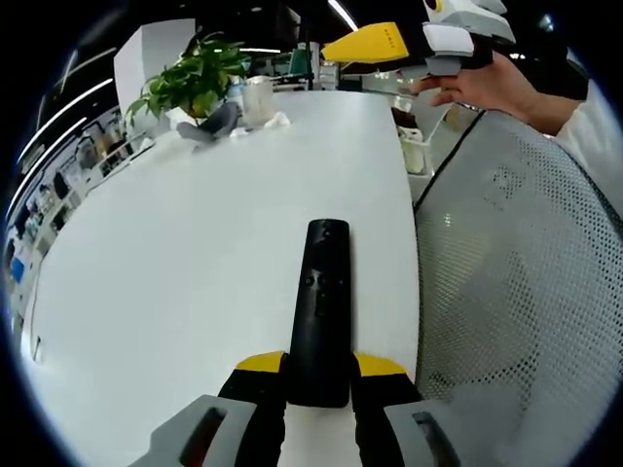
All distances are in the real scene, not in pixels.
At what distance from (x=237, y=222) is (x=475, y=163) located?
258 millimetres

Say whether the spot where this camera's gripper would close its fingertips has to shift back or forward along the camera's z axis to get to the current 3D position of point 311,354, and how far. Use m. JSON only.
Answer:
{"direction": "back", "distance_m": 0.021}

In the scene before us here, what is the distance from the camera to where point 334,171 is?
0.910 feet

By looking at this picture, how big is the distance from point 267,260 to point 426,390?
0.568 ft

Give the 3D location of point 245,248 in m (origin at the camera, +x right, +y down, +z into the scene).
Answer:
(-0.073, -0.001, 0.188)

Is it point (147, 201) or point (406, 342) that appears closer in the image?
point (406, 342)

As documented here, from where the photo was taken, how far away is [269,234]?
199 mm

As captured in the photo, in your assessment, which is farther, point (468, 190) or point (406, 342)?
point (468, 190)

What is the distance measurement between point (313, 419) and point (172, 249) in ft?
0.711

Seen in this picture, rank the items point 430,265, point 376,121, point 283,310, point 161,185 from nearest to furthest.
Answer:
point 283,310, point 430,265, point 161,185, point 376,121

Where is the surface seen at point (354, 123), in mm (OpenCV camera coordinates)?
(85, -324, 451)

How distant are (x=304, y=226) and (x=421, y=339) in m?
0.157

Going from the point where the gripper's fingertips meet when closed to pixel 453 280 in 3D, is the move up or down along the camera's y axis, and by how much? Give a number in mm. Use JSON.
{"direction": "up", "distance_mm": 23}

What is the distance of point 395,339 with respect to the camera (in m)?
0.131

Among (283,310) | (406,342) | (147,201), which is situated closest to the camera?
(406,342)

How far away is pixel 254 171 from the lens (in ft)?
0.941

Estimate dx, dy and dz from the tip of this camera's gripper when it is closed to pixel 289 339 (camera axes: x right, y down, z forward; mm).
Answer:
(-20, 13, 10)

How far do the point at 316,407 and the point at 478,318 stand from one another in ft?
0.419

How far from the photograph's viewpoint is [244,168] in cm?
29.5

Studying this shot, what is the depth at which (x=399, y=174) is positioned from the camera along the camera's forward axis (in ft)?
0.902

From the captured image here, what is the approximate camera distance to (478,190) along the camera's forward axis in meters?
0.141

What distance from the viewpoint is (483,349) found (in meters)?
0.099

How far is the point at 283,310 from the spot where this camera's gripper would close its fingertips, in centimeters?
3.6

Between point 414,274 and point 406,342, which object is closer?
point 406,342

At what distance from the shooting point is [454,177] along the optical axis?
17.3cm

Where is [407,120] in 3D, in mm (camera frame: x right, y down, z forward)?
(488, -736, 928)
